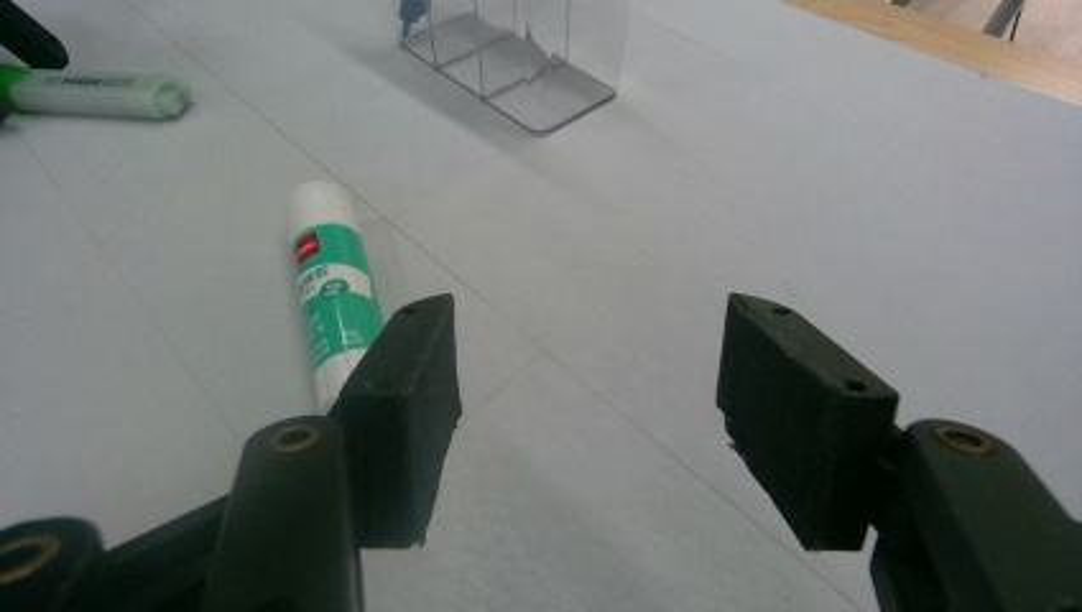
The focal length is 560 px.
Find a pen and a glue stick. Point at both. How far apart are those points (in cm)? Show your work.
Pen: pixel (103, 95), depth: about 27.0 cm
Glue stick: pixel (340, 309), depth: about 17.4 cm
Gap across the image: about 18.4 cm
Depth gap = 27.0 - 17.4 = 9.6 cm
Straight-line distance = sqrt(gap across the image^2 + depth gap^2) = sqrt(18.4^2 + 9.6^2) = 20.8 cm
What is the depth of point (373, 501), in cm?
7.3
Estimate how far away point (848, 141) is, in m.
0.267
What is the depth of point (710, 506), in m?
0.162
